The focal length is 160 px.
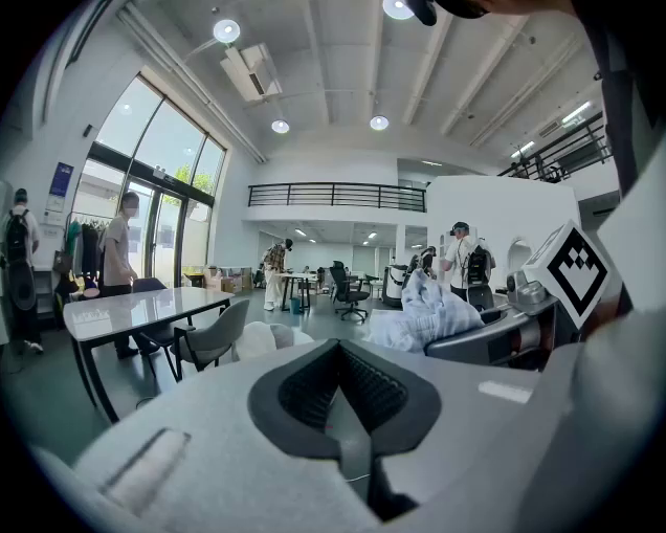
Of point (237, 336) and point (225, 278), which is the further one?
point (225, 278)

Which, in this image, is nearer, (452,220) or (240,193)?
(452,220)

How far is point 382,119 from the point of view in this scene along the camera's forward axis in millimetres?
3154

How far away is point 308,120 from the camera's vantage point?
167.51 inches

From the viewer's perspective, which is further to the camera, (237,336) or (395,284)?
(395,284)

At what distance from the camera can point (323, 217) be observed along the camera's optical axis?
457.5cm

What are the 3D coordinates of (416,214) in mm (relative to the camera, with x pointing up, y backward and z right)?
(1581, -4308, 2512)

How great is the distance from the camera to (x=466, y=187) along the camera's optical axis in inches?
94.80

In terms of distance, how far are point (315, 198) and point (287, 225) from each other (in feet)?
6.066

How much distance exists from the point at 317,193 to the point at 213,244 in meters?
3.493

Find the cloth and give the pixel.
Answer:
[429,313]

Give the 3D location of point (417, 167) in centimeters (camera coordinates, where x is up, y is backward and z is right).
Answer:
(387.7, -509.9, 327.6)

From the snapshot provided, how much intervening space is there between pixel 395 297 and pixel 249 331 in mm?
3326

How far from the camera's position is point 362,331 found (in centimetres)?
226.8

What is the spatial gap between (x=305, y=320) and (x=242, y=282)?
3.041 meters

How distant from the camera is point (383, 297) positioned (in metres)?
3.965

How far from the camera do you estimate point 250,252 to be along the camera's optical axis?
17.859ft

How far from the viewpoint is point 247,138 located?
145.44 inches
